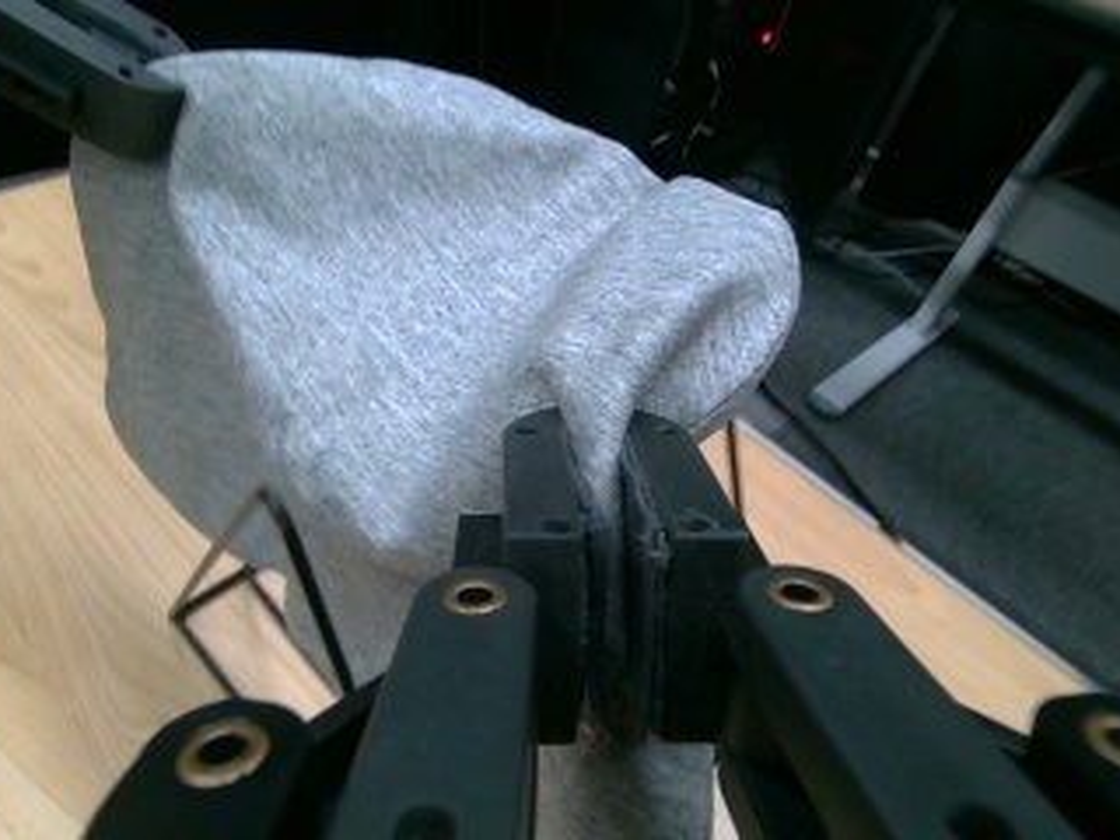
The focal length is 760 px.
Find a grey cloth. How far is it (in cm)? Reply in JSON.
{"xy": [397, 267], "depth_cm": 17.5}
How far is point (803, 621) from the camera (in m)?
0.07
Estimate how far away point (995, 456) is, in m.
1.40
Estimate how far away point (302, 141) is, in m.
0.18
